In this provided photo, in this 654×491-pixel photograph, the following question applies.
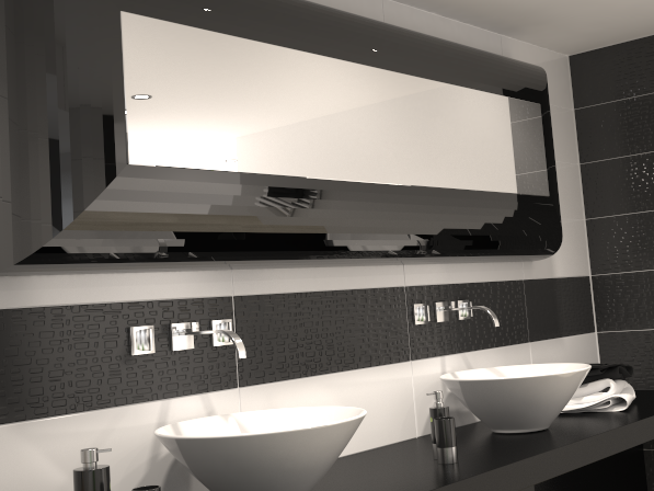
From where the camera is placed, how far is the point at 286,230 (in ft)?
9.52

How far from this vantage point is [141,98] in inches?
98.7

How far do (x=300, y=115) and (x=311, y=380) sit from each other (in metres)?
0.89

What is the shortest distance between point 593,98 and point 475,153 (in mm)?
1399

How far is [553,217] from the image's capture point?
4043mm

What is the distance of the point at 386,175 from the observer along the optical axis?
3.21 m

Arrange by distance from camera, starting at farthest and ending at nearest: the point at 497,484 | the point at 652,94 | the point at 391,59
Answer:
the point at 652,94 → the point at 391,59 → the point at 497,484

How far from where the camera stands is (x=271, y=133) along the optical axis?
2.84m

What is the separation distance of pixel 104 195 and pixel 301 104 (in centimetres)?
77

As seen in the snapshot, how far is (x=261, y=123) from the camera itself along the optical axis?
281 cm

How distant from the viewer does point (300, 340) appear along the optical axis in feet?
10.5

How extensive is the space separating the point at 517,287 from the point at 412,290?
2.49 feet

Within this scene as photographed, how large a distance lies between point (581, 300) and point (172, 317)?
247cm

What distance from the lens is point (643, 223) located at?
4.56m

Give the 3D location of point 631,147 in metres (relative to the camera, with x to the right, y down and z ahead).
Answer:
(1.47, -0.47, 4.59)

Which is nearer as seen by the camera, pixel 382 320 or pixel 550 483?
pixel 382 320

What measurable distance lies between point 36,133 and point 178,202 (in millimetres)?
400

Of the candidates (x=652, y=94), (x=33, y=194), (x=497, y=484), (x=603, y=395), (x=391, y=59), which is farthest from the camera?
(x=652, y=94)

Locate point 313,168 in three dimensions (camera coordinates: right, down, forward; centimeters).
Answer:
(-4, -24, 296)

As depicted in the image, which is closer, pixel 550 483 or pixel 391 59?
pixel 391 59

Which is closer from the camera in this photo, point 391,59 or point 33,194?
point 33,194

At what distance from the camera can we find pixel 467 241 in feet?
11.9

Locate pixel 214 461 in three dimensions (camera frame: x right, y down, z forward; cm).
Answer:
(-27, 53, 242)
